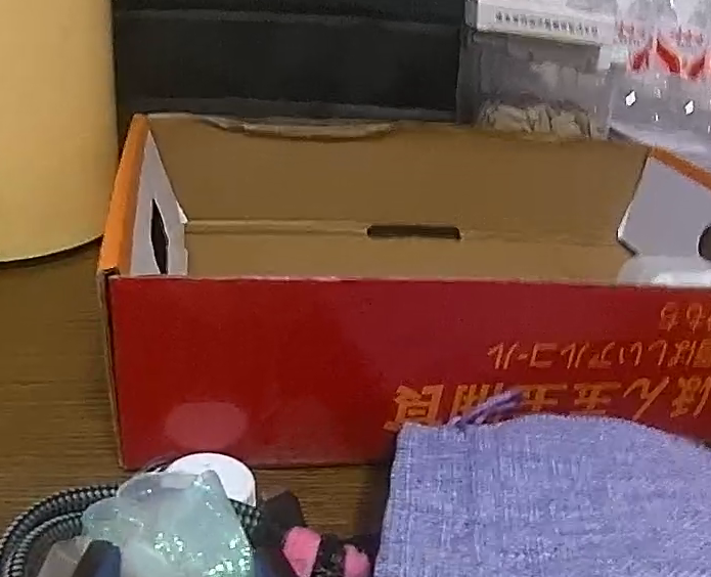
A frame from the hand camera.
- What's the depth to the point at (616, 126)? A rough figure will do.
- Approximately 59 centimeters
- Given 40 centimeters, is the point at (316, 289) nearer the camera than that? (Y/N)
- Y
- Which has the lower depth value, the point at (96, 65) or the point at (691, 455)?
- The point at (691, 455)
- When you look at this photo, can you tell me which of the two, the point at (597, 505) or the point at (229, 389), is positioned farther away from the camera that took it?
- The point at (229, 389)
